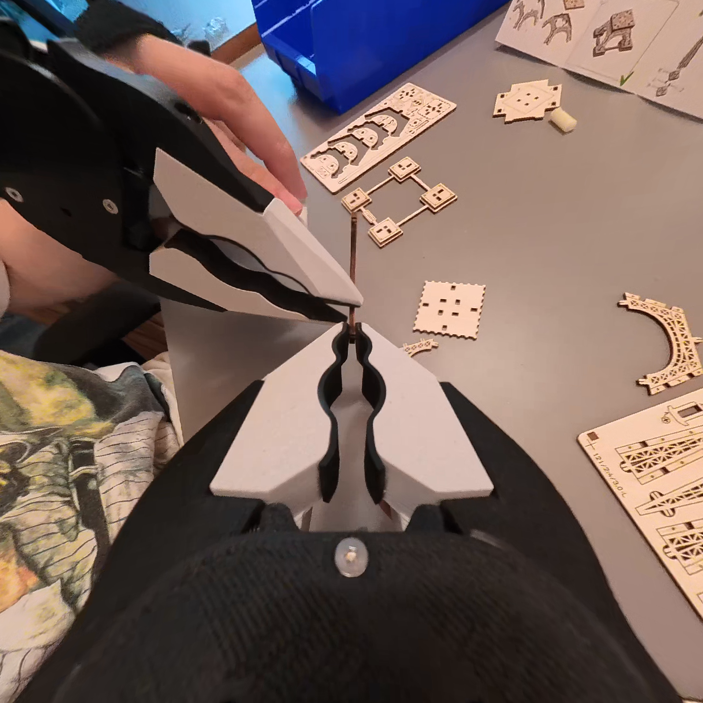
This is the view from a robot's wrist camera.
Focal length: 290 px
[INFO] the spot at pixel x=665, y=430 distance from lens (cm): 16.2
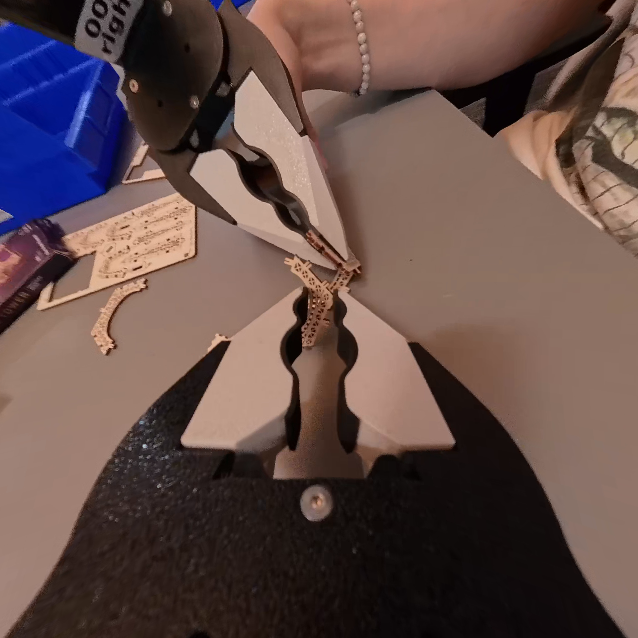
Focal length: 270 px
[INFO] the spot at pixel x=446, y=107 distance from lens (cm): 23.1
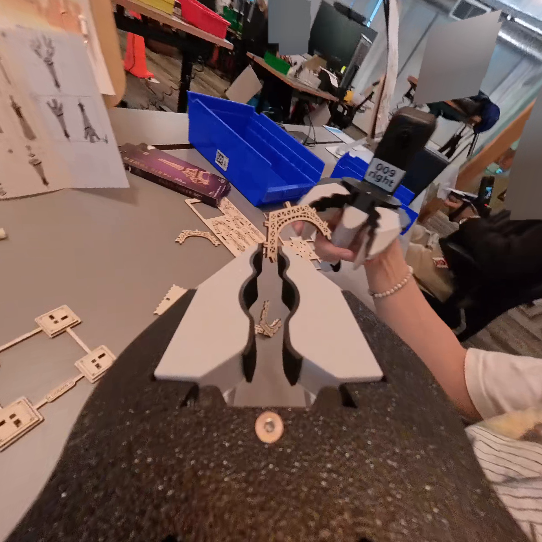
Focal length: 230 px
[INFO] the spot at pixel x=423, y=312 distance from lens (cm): 32.6
